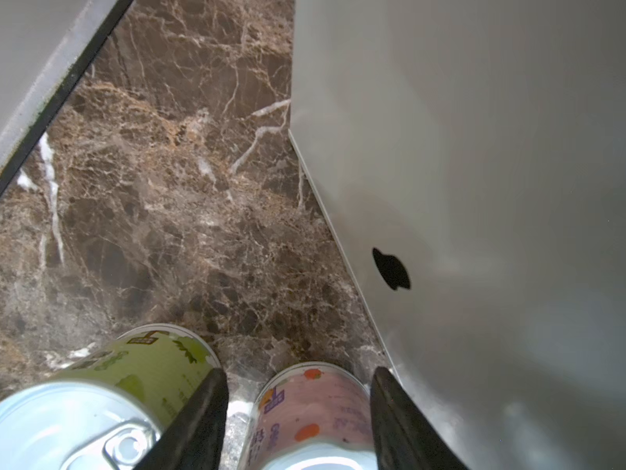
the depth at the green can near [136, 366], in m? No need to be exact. 0.10 m
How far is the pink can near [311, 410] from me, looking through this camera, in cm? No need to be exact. 10 cm
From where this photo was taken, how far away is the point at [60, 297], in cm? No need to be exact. 14 cm
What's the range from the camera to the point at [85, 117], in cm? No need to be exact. 14 cm
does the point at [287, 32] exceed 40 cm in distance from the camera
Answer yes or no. no
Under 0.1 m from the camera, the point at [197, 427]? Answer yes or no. yes
